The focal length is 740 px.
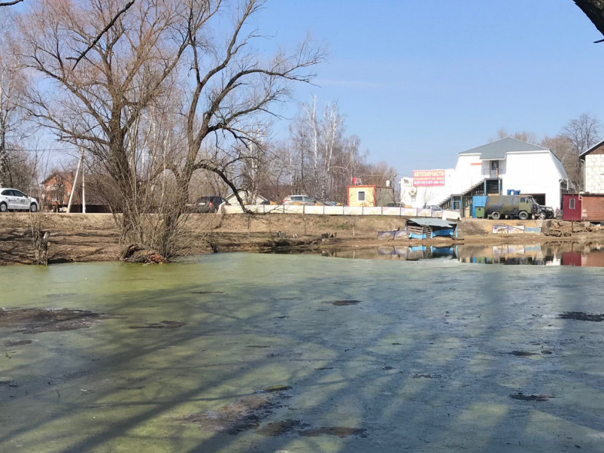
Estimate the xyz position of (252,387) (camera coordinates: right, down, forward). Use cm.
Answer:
(-43, 141, 651)

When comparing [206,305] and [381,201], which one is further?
[381,201]

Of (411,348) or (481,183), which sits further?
(481,183)

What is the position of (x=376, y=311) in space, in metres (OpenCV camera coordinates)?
(1.11, 1.27, 10.88)

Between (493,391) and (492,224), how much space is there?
123 feet

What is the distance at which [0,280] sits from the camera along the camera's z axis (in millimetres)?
15385

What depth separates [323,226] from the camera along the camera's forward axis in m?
38.0

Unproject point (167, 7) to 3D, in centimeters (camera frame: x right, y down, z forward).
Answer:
(-412, -676, 2387)

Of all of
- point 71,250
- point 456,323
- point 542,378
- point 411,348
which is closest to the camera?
point 542,378

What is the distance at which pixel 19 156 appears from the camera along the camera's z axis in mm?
46460

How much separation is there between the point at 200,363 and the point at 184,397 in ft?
4.10

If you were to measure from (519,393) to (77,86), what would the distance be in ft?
64.6

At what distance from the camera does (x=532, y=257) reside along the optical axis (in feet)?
80.1

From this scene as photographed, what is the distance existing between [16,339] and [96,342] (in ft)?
3.15

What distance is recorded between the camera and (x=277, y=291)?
535 inches

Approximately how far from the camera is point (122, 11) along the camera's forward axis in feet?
8.72

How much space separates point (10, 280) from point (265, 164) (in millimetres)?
11295

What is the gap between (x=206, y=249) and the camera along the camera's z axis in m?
24.9

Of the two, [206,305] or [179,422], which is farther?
[206,305]

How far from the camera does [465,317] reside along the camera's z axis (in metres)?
10.4

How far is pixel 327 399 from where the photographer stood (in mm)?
6035

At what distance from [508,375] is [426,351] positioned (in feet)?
4.35

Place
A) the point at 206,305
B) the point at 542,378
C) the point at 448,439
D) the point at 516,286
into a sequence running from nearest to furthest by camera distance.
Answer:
the point at 448,439 → the point at 542,378 → the point at 206,305 → the point at 516,286
